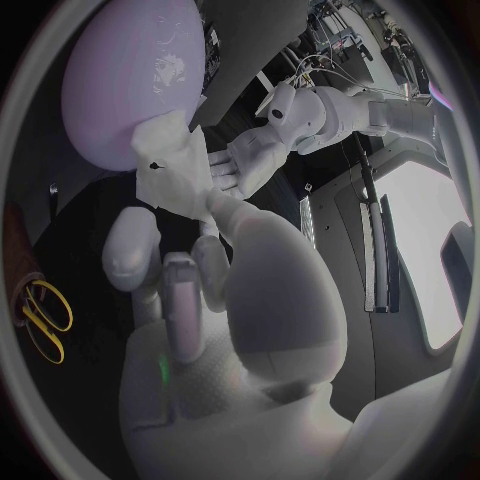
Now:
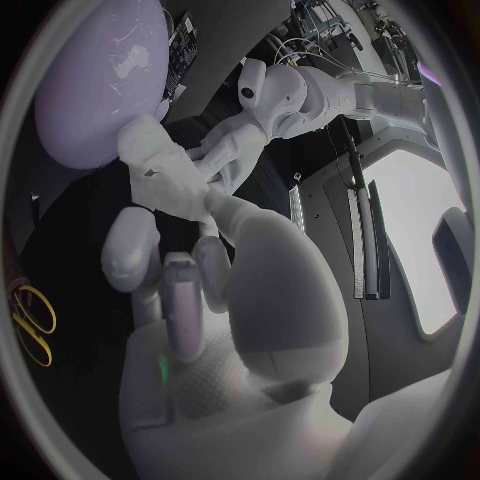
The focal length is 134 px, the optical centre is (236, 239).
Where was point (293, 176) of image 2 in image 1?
[304, 187]
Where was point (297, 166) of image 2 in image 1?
[309, 177]
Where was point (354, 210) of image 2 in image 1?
[366, 224]
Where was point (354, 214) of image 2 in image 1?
[366, 228]
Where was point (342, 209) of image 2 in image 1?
[353, 221]
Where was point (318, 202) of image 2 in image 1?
[329, 214]
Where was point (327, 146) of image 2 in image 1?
[338, 157]
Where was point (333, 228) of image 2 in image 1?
[344, 240]
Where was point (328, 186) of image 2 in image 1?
[339, 198]
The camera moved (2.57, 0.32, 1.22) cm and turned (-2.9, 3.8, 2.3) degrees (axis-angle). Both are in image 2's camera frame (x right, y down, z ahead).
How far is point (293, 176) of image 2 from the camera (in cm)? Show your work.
In image 1: (304, 187)
Lens distortion: too large to triangulate
Depth by eye: about 250.7 cm
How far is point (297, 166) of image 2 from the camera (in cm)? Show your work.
In image 1: (309, 177)
Lens distortion: too large to triangulate
Depth by eye: about 239.1 cm
